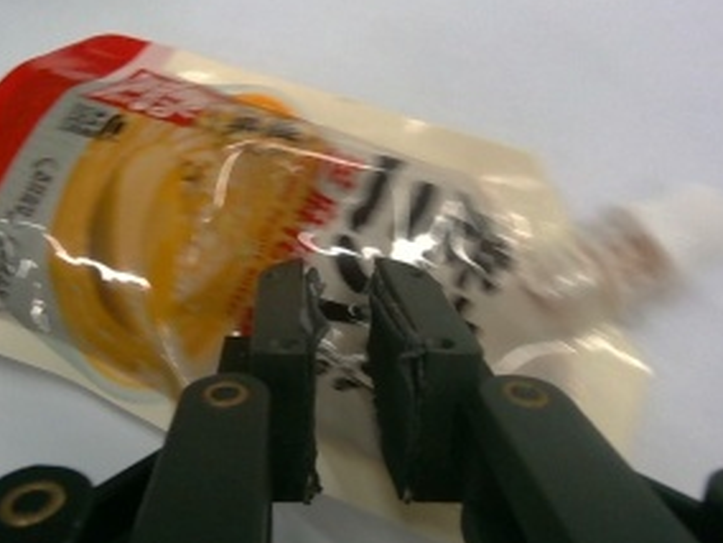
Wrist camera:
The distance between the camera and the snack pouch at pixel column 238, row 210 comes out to 4.3 in.
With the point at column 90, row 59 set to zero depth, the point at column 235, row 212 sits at -1.0 in.
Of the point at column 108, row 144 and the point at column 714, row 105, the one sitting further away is the point at column 714, row 105.
